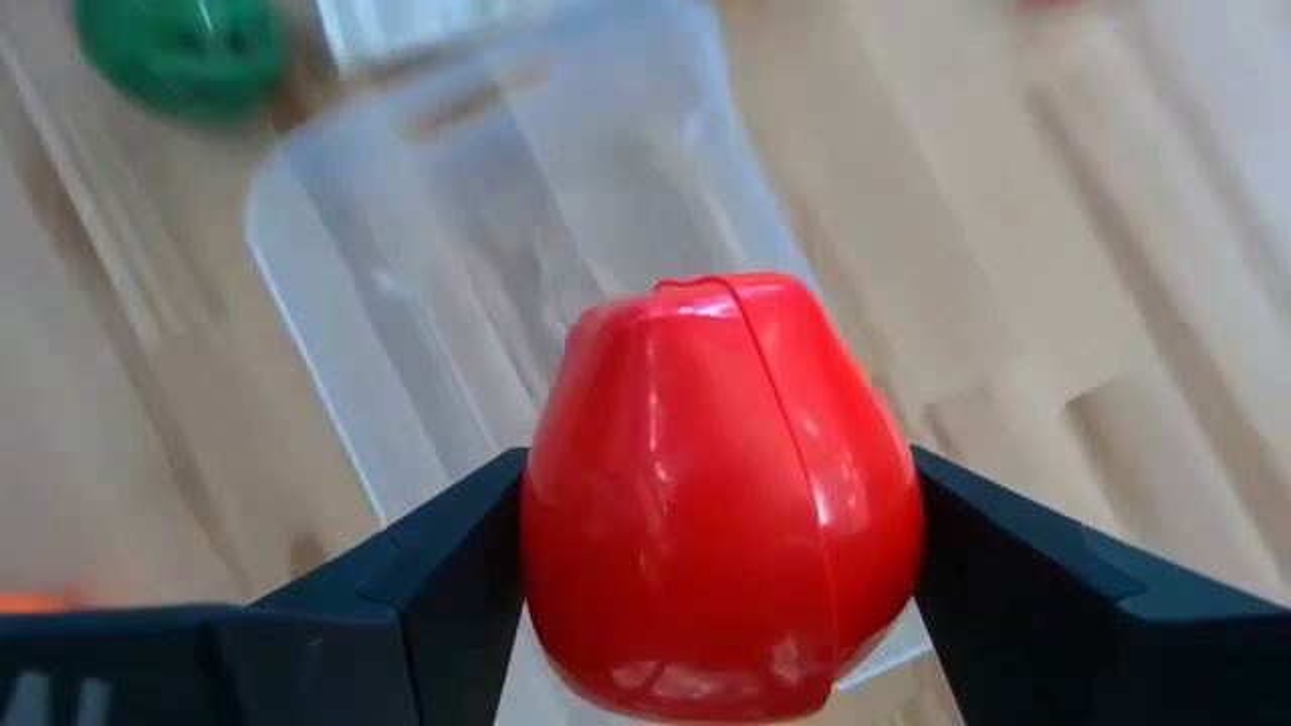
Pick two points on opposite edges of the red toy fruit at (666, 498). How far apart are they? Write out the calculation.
True size ≈ 5.2 cm
Endpoints: (521, 498), (920, 498)
Apparent size = 920 - 521 = 399 px
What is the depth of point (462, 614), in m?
0.074
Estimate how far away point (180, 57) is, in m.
0.219
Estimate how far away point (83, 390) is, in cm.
25.8
